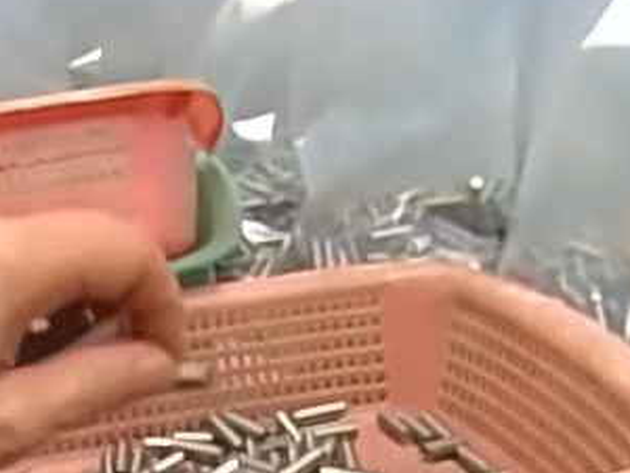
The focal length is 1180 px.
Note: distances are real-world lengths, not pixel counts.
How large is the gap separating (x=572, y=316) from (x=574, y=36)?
4.73 inches

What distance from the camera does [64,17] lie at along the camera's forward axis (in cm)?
88.3

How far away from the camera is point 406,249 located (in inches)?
22.55

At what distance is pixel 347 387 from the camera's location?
557 millimetres

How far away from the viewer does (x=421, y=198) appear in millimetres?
582

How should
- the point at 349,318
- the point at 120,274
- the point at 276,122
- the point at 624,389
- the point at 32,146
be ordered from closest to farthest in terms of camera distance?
the point at 120,274 → the point at 624,389 → the point at 32,146 → the point at 349,318 → the point at 276,122

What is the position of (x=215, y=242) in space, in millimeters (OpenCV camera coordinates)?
(-46, 3, 541)

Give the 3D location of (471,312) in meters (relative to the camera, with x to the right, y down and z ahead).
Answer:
(0.067, 0.033, 0.526)

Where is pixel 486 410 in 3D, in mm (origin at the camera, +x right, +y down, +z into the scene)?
(74, 77, 531)

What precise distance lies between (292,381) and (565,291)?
0.422 ft

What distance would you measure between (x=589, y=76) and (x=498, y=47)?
0.066m

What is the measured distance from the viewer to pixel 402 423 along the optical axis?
0.541 meters

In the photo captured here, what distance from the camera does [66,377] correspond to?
287mm

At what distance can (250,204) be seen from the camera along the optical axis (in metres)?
0.688

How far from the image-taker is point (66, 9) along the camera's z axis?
2.883 feet

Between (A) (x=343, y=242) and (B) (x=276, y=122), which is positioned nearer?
(A) (x=343, y=242)

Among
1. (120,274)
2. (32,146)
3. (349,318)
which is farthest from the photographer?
(349,318)

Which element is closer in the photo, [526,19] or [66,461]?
[66,461]

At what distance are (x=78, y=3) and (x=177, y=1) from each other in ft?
0.240

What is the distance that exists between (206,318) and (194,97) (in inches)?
3.91

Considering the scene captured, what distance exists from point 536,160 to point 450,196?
0.046 metres

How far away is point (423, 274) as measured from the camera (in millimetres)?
561

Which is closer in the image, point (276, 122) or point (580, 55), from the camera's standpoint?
point (580, 55)
